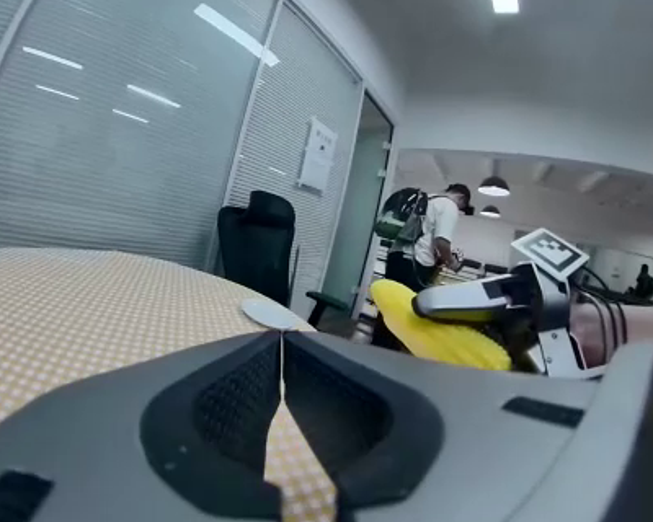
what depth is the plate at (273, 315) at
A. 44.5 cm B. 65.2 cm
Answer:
B
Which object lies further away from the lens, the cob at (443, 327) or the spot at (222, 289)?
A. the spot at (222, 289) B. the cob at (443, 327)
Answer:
A
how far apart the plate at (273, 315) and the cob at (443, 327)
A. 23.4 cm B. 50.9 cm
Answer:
B
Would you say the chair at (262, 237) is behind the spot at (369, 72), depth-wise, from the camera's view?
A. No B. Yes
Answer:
A
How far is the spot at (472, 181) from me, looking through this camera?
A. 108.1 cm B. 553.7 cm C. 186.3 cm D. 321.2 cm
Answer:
D
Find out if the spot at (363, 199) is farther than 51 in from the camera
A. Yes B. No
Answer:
A
